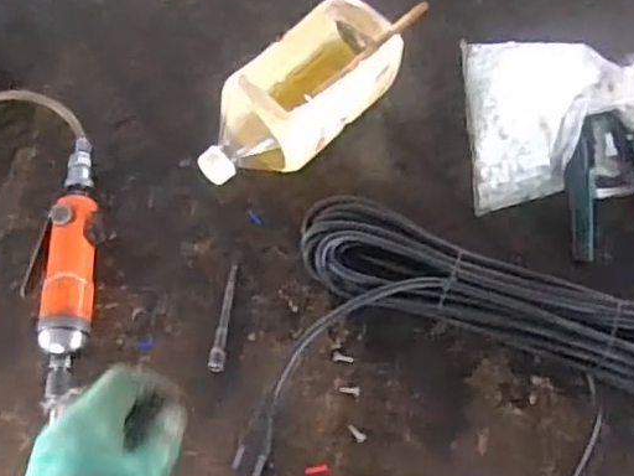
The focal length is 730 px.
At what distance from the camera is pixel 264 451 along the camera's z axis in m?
0.559

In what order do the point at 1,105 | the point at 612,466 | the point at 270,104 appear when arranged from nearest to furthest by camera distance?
the point at 612,466
the point at 270,104
the point at 1,105

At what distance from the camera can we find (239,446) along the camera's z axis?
559 millimetres

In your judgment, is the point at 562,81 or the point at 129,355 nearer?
the point at 129,355

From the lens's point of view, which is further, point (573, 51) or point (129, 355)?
point (573, 51)

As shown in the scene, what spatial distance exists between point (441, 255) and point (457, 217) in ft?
0.300

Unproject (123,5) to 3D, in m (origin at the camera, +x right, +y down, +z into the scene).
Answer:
(-0.208, -0.248, 0.781)

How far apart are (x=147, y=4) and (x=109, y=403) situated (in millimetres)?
506

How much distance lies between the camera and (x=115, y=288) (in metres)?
0.635

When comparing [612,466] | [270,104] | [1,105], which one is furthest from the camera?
[1,105]

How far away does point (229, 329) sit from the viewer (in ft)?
2.015

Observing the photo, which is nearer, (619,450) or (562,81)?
(619,450)

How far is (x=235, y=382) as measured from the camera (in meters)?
0.592

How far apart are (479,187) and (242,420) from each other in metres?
0.296

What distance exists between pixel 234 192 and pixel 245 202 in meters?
0.014

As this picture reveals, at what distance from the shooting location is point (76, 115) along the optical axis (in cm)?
70.1

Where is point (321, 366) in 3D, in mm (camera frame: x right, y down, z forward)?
(3, 107, 603)

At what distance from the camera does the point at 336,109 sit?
65.9 cm

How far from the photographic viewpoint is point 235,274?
63.7 centimetres

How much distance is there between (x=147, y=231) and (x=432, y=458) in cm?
31.7

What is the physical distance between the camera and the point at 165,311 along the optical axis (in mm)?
625

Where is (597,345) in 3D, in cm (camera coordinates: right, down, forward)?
(21.6, 8.3, 56.9)

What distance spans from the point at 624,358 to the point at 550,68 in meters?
0.271
